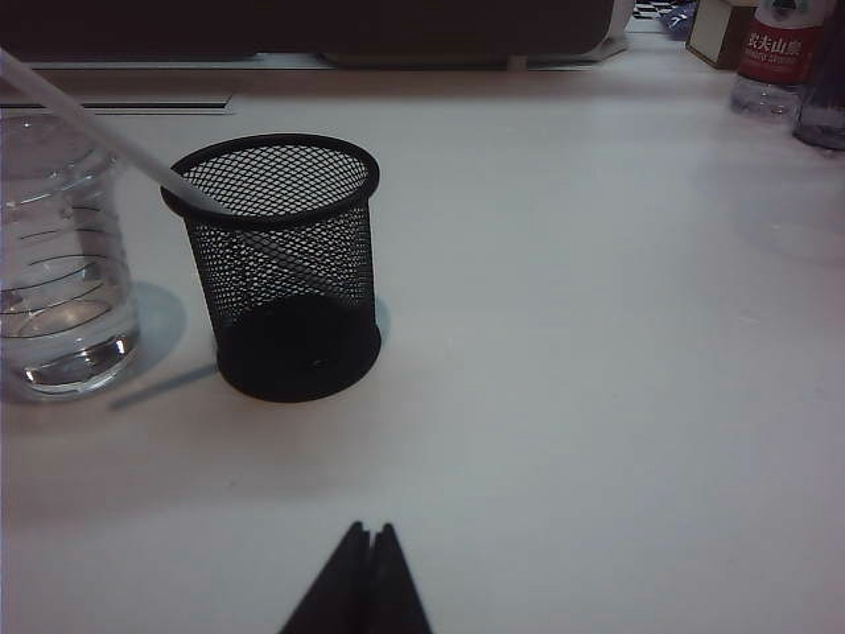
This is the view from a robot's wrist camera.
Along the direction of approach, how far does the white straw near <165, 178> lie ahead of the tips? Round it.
That'd be 0.16 metres.
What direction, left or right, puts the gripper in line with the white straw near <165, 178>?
The answer is left.
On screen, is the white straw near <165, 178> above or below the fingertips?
The white straw near <165, 178> appears above the fingertips in the picture.
